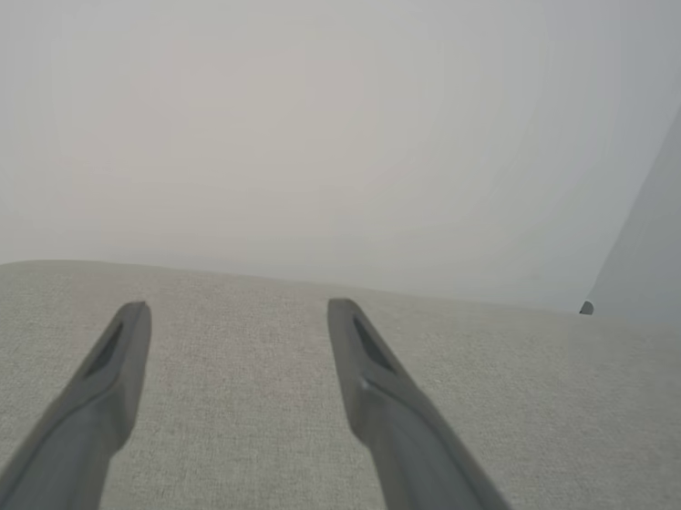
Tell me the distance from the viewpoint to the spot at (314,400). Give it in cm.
31.4 cm
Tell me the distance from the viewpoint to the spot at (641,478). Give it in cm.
30.6 cm
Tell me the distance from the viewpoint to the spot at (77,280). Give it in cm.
40.8 cm
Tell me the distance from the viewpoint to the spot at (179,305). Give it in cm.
39.2 cm
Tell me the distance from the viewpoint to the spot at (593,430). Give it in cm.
33.3 cm
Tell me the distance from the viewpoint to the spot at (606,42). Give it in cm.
63.3 cm
